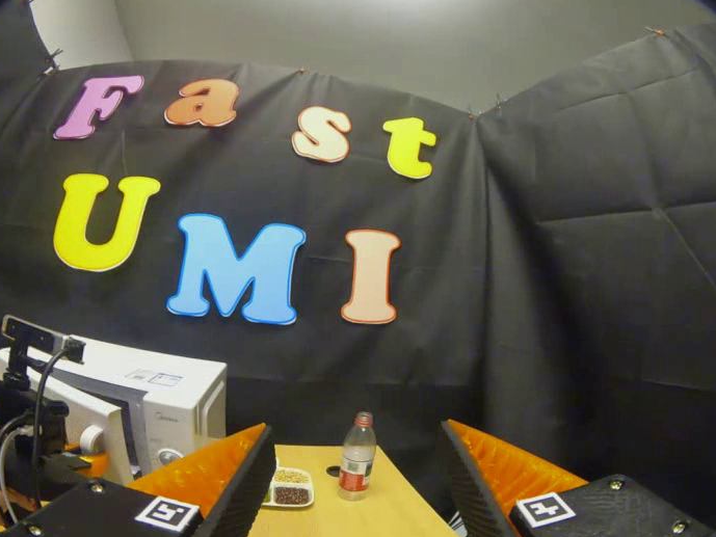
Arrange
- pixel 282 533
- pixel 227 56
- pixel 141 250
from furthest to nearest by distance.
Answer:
pixel 227 56 > pixel 141 250 > pixel 282 533

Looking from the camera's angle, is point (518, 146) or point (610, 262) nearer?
point (610, 262)

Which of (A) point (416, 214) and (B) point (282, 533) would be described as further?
(A) point (416, 214)

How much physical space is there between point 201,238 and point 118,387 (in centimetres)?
51.7

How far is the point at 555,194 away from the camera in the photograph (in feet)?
2.192

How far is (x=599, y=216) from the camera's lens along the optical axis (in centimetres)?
55.2

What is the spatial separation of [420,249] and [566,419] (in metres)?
0.658

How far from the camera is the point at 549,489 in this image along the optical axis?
71 mm

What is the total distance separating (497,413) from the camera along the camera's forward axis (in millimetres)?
740

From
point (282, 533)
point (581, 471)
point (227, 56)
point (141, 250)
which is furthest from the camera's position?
point (227, 56)

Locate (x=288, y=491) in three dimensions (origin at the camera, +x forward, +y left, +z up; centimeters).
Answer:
(49.3, 13.4, -48.7)

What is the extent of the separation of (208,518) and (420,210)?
97.6cm

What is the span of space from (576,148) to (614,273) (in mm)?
350

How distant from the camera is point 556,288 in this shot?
2.167ft

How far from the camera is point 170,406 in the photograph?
370mm

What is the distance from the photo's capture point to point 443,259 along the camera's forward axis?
94.9 cm

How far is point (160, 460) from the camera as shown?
0.355 m

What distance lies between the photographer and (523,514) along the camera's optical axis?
56 millimetres

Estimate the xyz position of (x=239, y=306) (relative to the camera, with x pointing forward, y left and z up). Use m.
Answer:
(0.812, 0.307, -0.110)

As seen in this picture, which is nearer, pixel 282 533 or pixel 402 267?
pixel 282 533

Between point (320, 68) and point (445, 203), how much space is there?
28.57 inches

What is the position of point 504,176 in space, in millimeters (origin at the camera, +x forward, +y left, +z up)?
(852, -418, 306)

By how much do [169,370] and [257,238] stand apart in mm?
451
